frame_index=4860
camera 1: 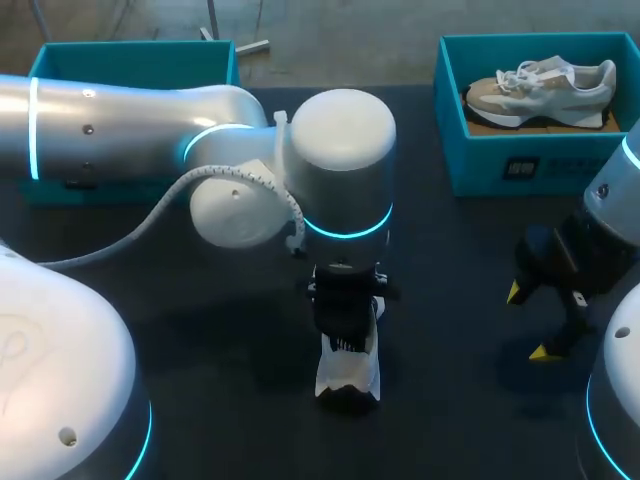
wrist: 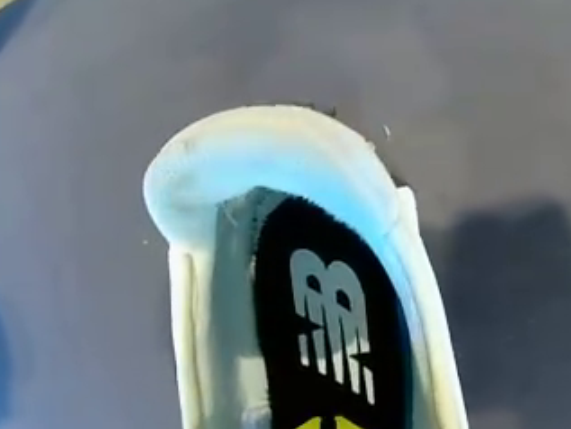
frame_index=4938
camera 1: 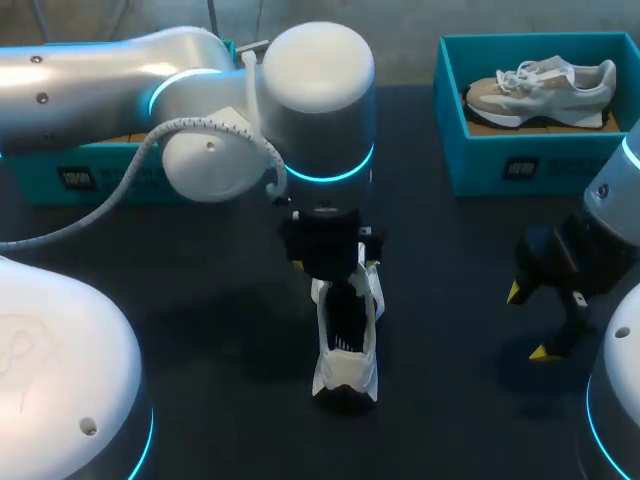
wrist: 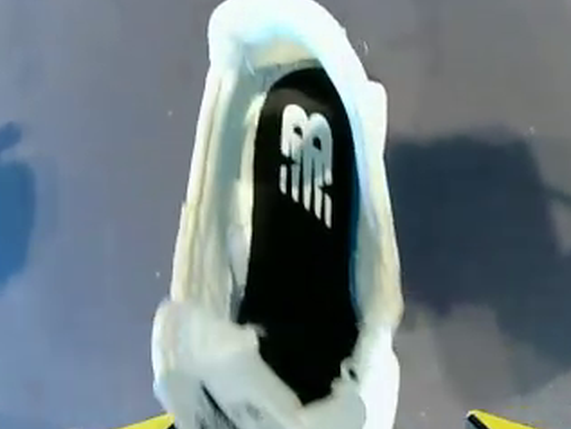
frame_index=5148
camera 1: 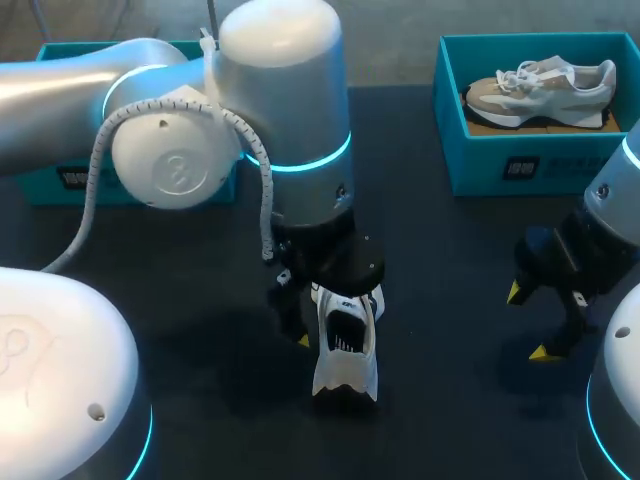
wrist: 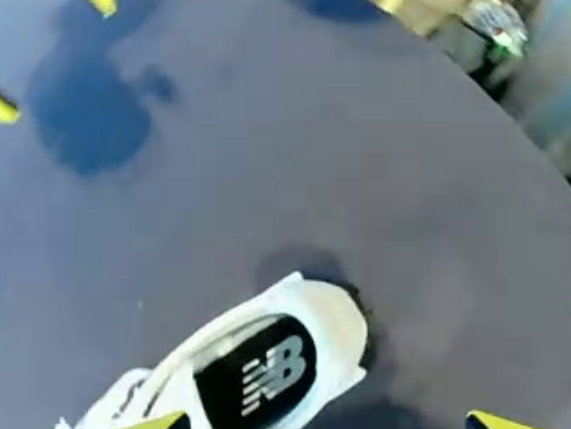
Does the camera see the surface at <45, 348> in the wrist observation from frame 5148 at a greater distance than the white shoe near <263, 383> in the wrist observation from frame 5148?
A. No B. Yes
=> B.
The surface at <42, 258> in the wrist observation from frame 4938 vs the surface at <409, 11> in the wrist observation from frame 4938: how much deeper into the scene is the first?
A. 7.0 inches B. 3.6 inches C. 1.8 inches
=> C.
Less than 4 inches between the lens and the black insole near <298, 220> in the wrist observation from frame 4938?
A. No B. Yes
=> A.
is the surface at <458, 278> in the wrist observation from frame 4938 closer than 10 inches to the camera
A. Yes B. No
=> A.
